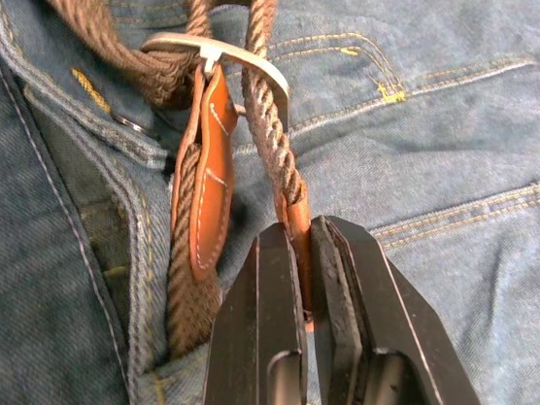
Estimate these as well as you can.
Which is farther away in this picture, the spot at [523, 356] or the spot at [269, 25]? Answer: The spot at [523, 356].
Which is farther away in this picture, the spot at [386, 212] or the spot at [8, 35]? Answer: The spot at [386, 212].
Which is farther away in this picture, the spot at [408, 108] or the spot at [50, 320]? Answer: The spot at [408, 108].
